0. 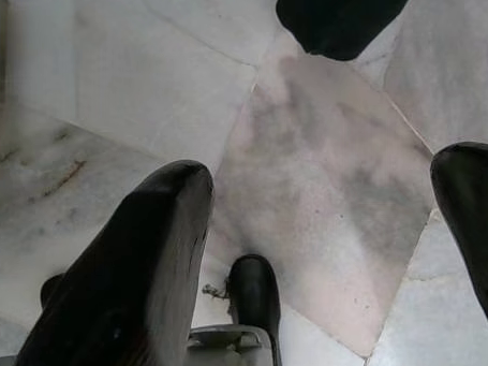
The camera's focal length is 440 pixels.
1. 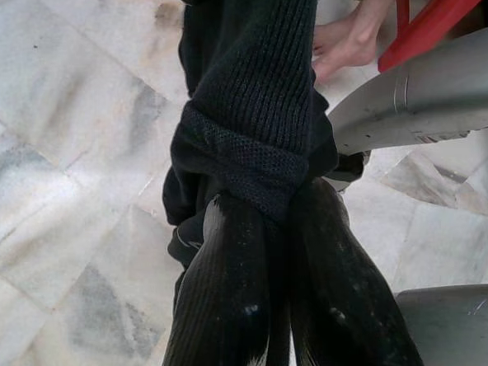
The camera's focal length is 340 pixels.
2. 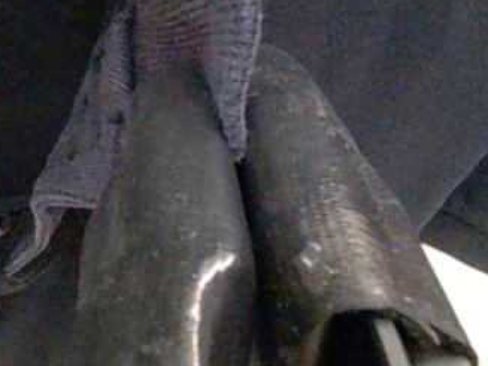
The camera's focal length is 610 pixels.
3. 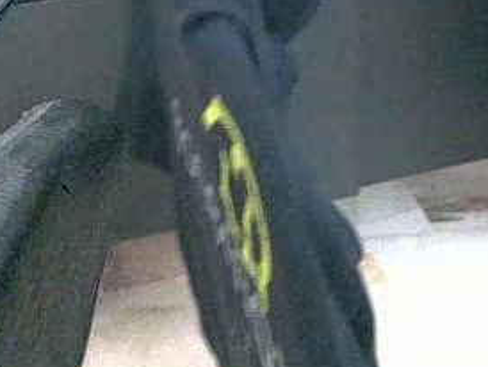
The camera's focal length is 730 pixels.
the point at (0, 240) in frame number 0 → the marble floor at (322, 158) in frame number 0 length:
0.49 m
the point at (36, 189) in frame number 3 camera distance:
0.08 m
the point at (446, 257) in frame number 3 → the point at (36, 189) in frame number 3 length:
1.03 m
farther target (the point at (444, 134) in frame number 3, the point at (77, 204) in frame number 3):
the point at (444, 134) in frame number 3
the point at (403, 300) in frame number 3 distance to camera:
1.01 m
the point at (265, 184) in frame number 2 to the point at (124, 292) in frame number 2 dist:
0.02 m
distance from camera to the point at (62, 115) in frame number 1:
0.84 m
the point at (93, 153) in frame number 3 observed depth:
0.09 m
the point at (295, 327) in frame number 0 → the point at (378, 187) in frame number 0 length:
0.23 m
